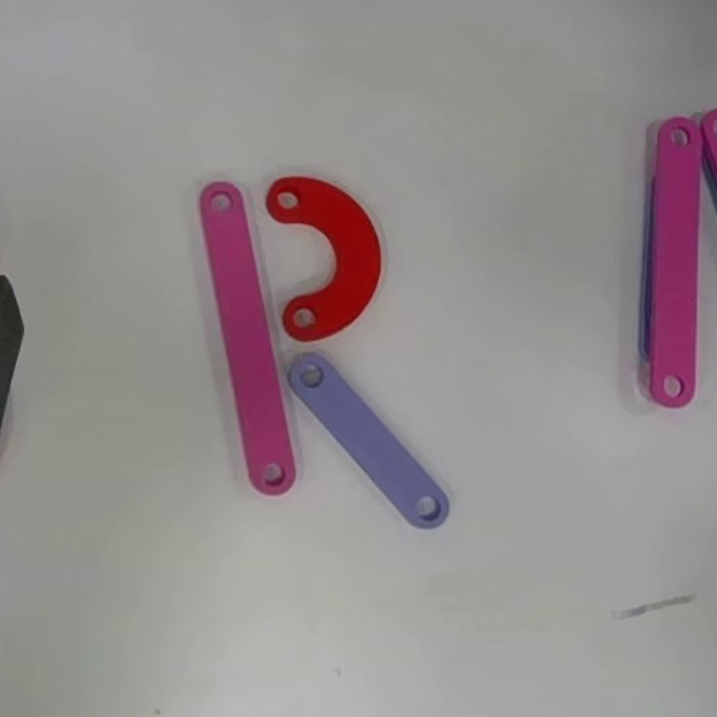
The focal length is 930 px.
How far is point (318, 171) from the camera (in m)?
0.39
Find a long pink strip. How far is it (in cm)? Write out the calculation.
Position in the image: (671, 321)
Endpoints: (669, 407), (676, 118)
Size in the image = √((676 − 669)² + (407 − 118)²) = 289 px
True size ≈ 13.2 cm
Depth = focal length × true size ÷ size in the image = 930 × 13.2 ÷ 289 = 42.5 cm
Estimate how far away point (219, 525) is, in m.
0.36
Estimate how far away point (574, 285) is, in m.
0.40
